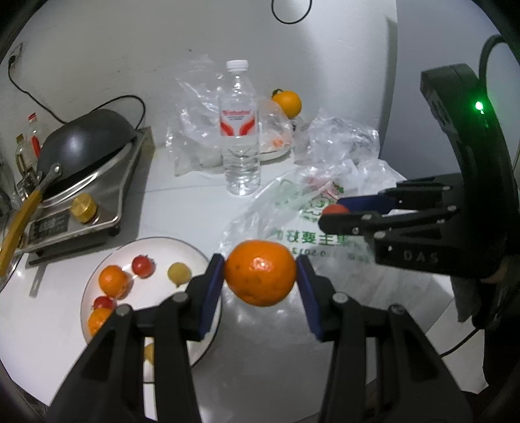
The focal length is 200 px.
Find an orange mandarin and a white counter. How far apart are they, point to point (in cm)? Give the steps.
Orange mandarin: at (259, 272), depth ≈ 10.3 cm
White counter: at (182, 208), depth ≈ 32.6 cm
Gap across the image ≈ 13.6 cm
Depth gap = 32.6 - 10.3 = 22.3 cm
Straight-line distance = √(gap across the image² + depth gap²) = √(13.6² + 22.3²) = 26.1 cm
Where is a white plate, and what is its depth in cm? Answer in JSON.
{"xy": [182, 251], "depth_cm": 22.2}
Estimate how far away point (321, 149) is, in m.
0.315
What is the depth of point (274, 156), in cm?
43.1
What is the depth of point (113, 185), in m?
0.249
